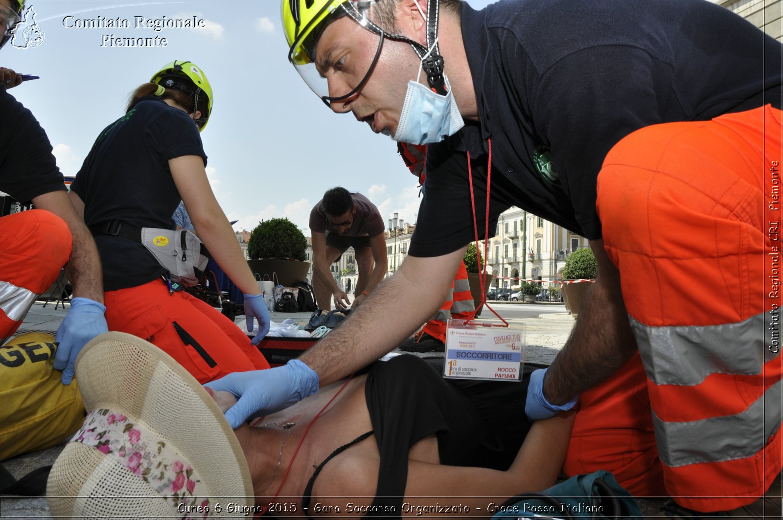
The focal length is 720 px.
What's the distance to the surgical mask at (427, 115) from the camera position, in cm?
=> 93.3 centimetres
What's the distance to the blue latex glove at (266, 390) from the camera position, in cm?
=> 83.7 centimetres
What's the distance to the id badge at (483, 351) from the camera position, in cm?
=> 100.8 centimetres
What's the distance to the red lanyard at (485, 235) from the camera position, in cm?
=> 105.1 centimetres
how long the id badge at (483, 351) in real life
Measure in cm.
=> 11.1 centimetres
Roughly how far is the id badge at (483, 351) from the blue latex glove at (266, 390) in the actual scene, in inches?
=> 12.8 inches
